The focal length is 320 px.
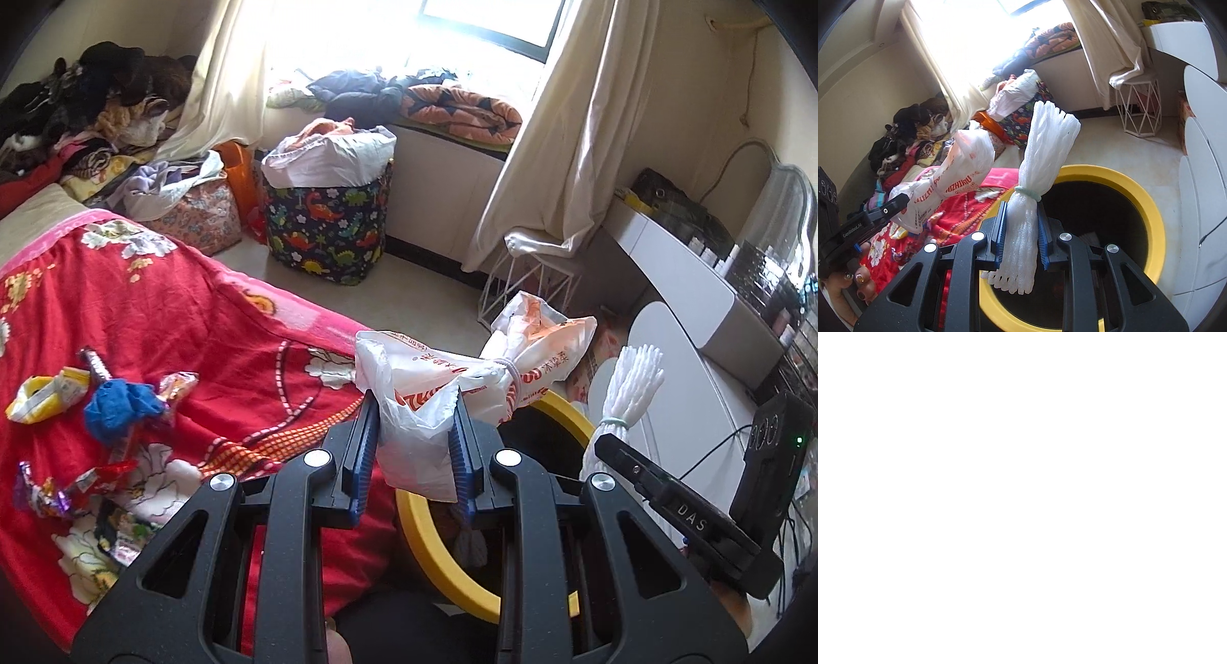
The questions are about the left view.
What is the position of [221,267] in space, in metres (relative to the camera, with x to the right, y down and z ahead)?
(-0.278, -0.086, 0.403)

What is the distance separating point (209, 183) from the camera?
106.5 centimetres

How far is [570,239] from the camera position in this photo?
39.63 inches

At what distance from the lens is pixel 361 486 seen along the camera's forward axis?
76 millimetres

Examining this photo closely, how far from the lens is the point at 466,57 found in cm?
142.7

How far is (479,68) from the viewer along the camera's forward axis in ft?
4.749

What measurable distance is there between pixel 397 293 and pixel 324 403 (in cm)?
109.3

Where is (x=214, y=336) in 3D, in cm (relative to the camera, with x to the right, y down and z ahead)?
(-20.4, 1.1, 28.5)

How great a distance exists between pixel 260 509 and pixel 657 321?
2.688 feet

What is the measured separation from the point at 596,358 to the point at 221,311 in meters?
1.135

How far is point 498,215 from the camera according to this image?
115.5 centimetres

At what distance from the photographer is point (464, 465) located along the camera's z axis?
8.0 centimetres

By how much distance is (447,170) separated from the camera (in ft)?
4.156

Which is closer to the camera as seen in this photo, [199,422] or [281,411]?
[199,422]

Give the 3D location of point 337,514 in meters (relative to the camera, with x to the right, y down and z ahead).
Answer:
(-0.017, 0.045, 0.065)

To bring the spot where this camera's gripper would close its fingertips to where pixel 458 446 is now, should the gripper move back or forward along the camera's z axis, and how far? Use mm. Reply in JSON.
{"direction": "back", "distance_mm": 42}

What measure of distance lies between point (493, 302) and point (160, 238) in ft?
4.164

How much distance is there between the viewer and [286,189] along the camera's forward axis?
1011mm

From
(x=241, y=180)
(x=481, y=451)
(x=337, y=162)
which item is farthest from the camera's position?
(x=241, y=180)

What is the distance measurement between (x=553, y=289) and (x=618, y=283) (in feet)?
1.323

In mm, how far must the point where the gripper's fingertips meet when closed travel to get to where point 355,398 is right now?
179

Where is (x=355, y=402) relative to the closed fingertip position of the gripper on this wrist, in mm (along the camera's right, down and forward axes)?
(-50, 39, 165)

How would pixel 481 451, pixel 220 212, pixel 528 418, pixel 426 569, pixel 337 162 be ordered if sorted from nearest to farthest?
1. pixel 481 451
2. pixel 426 569
3. pixel 528 418
4. pixel 337 162
5. pixel 220 212

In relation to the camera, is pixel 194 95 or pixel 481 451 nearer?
pixel 481 451

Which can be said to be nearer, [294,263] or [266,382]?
[266,382]

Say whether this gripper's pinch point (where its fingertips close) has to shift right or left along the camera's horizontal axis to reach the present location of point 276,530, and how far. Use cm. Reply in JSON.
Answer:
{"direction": "left", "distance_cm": 2.7}

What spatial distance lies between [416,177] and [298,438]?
1.321 metres
